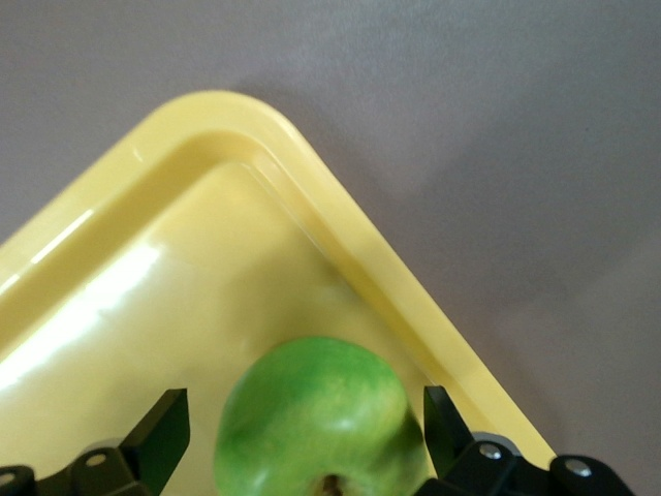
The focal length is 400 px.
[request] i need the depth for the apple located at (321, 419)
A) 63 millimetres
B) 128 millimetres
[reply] B) 128 millimetres
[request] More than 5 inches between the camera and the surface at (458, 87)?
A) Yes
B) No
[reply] A) Yes
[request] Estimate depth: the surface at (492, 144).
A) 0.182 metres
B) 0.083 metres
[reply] A) 0.182 metres
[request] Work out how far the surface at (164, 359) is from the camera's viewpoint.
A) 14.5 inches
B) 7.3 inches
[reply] B) 7.3 inches
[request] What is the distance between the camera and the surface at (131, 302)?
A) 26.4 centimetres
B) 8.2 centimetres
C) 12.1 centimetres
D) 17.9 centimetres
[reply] D) 17.9 centimetres
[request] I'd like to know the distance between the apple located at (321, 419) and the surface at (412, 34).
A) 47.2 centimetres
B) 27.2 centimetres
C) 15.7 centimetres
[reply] C) 15.7 centimetres
